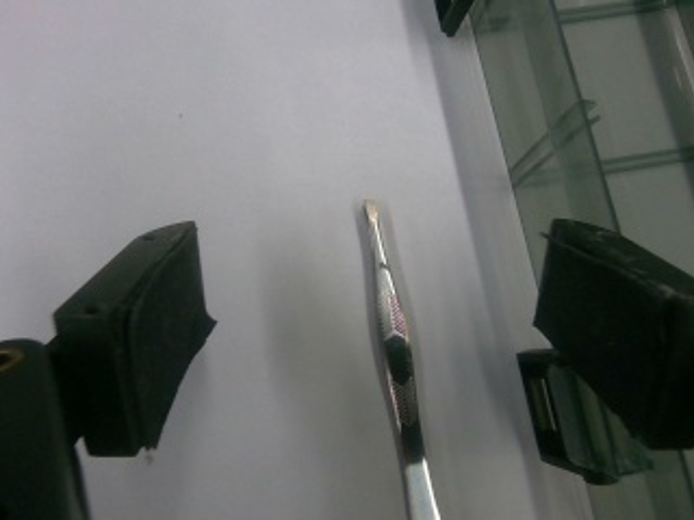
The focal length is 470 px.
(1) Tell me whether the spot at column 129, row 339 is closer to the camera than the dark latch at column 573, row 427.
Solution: yes
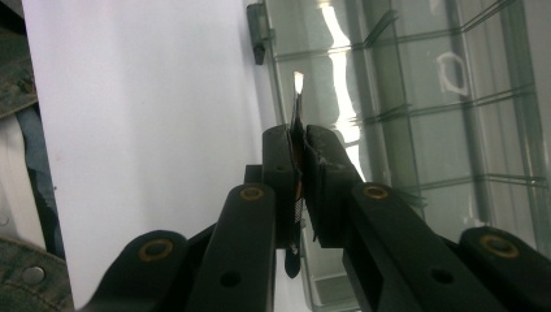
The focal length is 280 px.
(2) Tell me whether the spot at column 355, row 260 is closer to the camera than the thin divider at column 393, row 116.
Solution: yes
